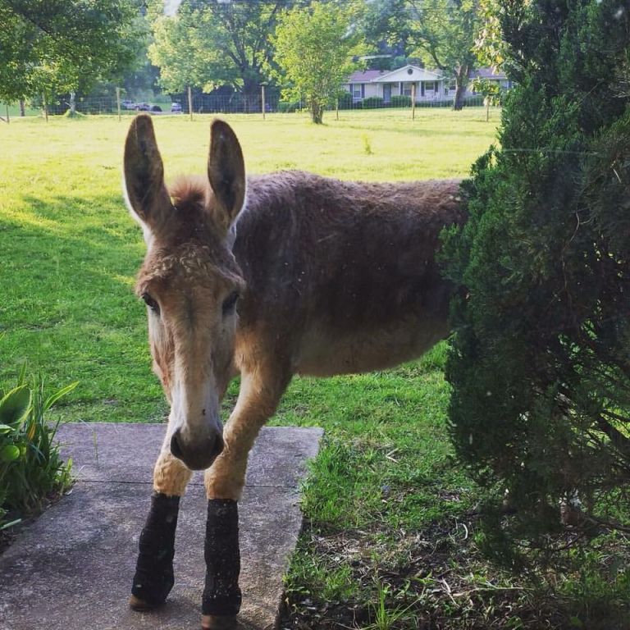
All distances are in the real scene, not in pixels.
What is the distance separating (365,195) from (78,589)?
2.40 meters

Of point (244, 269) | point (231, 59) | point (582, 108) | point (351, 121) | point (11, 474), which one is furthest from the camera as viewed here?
point (231, 59)

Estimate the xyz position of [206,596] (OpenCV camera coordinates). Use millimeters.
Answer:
(-443, 1149, 2719)

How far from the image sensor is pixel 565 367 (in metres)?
2.27

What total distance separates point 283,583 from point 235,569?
1.15 ft

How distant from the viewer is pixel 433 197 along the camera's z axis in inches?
147

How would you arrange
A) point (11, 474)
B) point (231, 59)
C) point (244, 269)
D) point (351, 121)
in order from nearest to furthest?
point (244, 269) → point (11, 474) → point (351, 121) → point (231, 59)

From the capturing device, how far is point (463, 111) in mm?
34906

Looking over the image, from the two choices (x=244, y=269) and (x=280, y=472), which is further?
(x=280, y=472)

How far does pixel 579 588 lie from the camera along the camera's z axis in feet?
8.54

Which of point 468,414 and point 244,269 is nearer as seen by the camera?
point 468,414

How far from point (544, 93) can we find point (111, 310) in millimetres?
6411

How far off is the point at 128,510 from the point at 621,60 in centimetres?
310

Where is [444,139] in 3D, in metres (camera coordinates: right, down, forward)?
(4.02, -5.47, 20.73)

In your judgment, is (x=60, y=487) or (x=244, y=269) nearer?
(x=244, y=269)

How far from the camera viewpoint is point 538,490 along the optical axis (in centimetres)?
223

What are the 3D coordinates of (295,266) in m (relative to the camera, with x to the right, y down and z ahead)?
(-0.09, -0.24, 3.22)

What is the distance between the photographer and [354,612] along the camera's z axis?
9.59 ft

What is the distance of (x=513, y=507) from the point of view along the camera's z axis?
7.88 ft

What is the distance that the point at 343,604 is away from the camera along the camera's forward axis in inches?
117

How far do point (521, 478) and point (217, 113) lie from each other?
33976mm

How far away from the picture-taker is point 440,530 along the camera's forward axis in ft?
11.7

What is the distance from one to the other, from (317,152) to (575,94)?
15809mm
